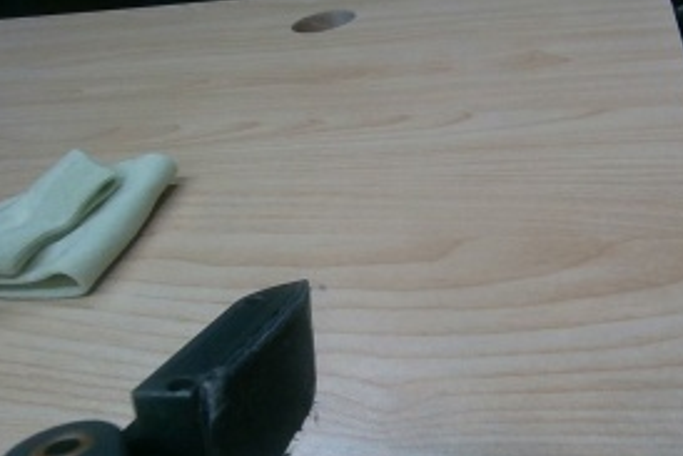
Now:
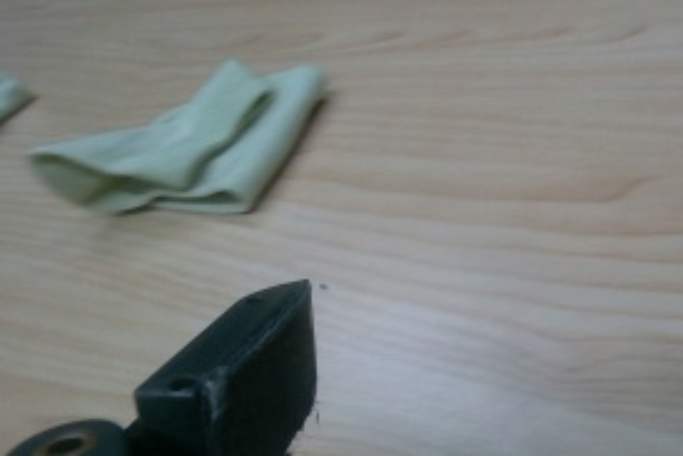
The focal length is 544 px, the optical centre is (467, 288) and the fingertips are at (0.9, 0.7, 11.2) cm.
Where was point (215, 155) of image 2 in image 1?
[52, 240]
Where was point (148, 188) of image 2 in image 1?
out of view
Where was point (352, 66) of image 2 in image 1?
[206, 153]
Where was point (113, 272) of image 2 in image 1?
out of view
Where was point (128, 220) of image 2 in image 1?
out of view
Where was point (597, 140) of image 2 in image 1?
[425, 209]
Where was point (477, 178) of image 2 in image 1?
[317, 248]
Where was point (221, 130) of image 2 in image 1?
[61, 216]
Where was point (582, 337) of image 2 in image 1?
[403, 381]
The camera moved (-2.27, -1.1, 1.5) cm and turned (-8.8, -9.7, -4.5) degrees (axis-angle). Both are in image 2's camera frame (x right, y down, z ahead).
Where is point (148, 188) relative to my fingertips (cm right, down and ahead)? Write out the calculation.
In image 1: out of view, so can't triangulate
Depth by eye ≈ 21.3 cm
Right of the camera = (x - centre x) · depth / focal length = (148 - 467) · 21.3 / 544 = -12.5 cm
Down from the camera = (y - centre y) · depth / focal length = (188 - 288) · 21.3 / 544 = -3.9 cm
Offset = (right, down, depth) - fingertips = (-12.5, -3.9, 21.3) - (0.9, 0.7, 11.2) = (-13.4, -4.6, 10.1) cm
Between the fingers? no
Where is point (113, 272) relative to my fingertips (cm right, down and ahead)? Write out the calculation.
In image 1: out of view, so can't triangulate
Depth by eye ≈ 20.0 cm
Right of the camera ≈ -13.2 cm
Down from the camera ≈ -0.6 cm
Offset = (right, down, depth) - fingertips = (-13.2, -0.6, 20.0) - (0.9, 0.7, 11.2) = (-14.1, -1.3, 8.8) cm
Between the fingers? no
